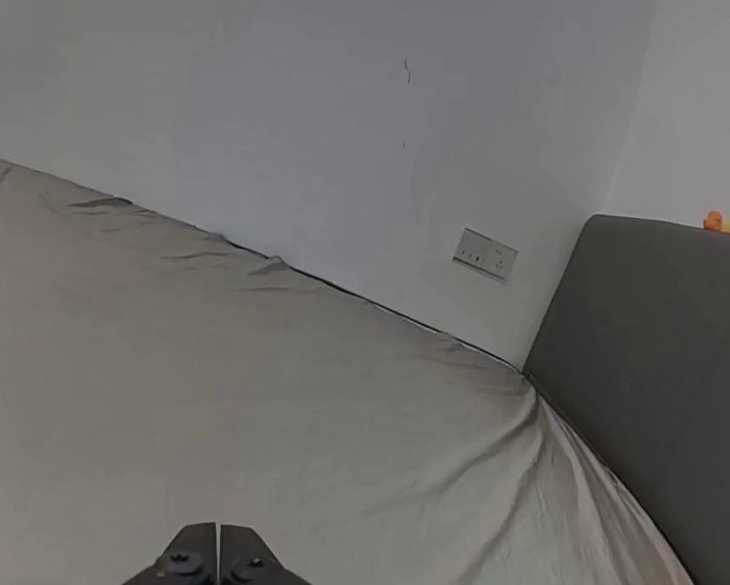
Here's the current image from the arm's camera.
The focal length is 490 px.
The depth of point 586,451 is 93.6cm.
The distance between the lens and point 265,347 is 73.6cm.
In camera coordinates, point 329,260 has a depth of 141.2cm.
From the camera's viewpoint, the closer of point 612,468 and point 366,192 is point 612,468.
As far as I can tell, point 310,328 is 93.3cm from the camera.
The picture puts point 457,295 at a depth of 144.9cm.
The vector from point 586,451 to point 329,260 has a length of 84.4cm.
